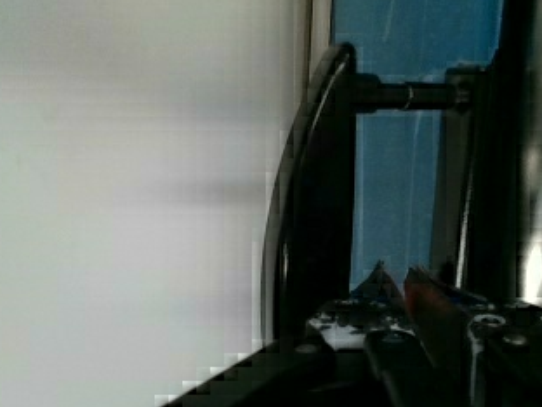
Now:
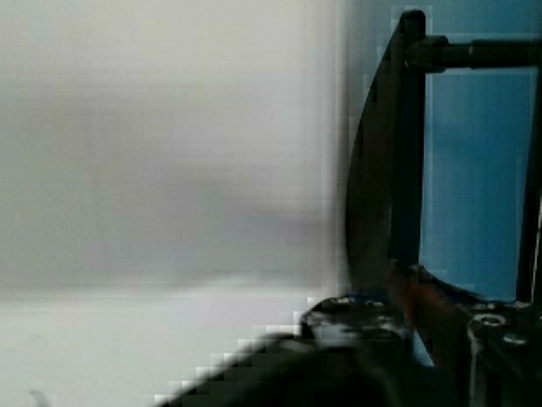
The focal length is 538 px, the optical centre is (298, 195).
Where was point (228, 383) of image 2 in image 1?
on the gripper
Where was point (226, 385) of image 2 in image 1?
on the gripper
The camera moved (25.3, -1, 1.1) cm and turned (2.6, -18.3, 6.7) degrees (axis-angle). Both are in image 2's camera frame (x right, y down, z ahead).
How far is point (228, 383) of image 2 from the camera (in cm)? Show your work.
In image 1: it moves with the camera, so can't triangulate
Estimated depth: about 9.4 cm
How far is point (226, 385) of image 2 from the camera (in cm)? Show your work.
In image 1: it moves with the camera, so can't triangulate
Estimated depth: about 9.3 cm
